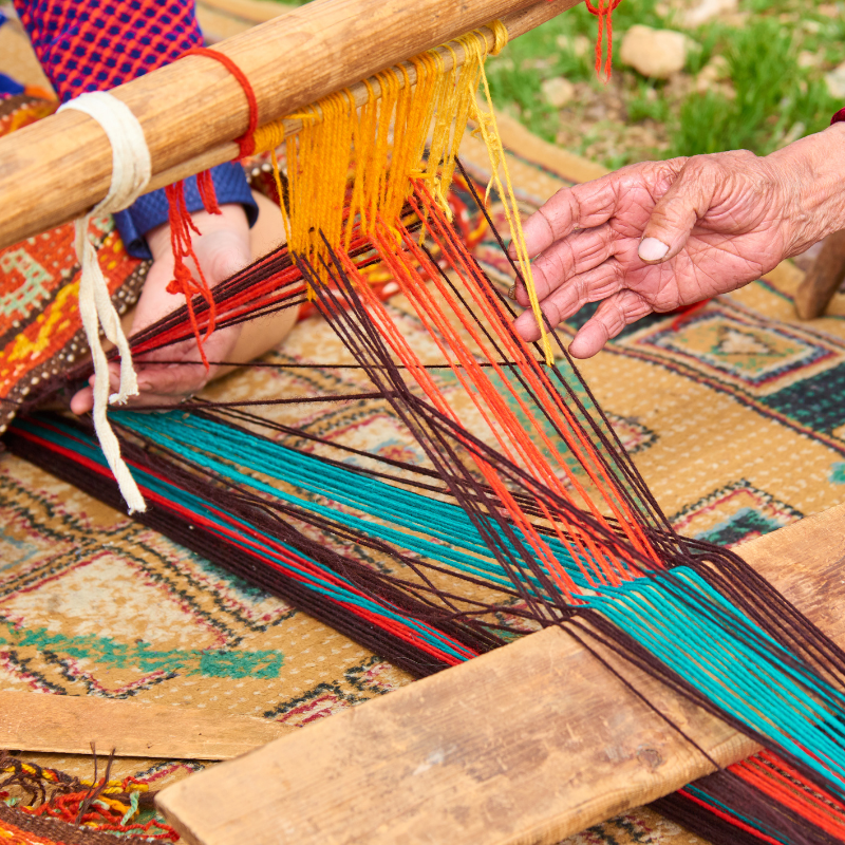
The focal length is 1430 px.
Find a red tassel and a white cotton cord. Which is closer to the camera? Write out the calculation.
Red tassel: pixel (182, 268), depth ≈ 100.7 cm
White cotton cord: pixel (94, 278), depth ≈ 90.1 cm
Compare the depths: 90.1 < 100.7
Closer: white cotton cord
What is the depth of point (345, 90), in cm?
95.2
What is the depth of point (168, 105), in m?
0.86
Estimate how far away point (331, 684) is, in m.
1.06
